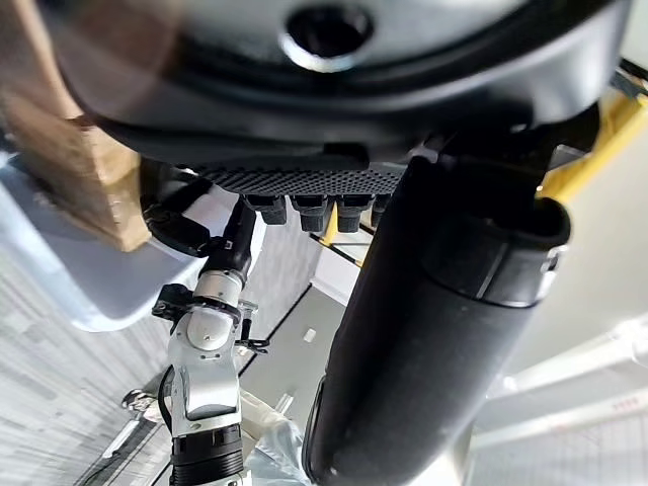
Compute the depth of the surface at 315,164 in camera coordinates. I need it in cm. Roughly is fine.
Estimated at 6 centimetres.
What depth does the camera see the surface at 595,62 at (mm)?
Its depth is about 41 millimetres.
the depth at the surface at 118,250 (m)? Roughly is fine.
It's about 0.44 metres away.
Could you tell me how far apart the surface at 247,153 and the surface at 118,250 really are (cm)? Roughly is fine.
It comes to 48 centimetres.
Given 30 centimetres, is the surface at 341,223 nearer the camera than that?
Yes.
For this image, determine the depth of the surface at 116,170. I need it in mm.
361 millimetres.
